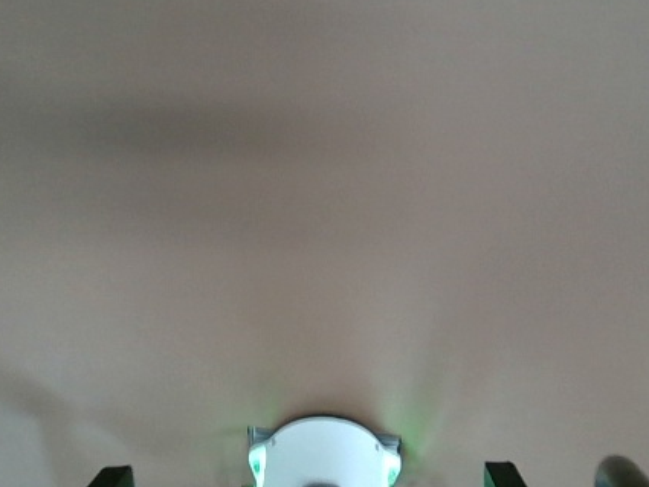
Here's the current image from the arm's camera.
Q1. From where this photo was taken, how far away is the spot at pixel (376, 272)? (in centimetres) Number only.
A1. 58.2

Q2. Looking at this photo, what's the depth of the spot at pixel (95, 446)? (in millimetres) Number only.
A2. 750

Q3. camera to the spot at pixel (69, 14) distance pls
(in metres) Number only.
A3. 0.468

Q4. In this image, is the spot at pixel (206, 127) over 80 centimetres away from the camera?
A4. no

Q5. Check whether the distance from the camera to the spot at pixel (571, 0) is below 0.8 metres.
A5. yes

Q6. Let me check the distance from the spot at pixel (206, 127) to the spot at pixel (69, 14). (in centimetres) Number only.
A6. 13.3

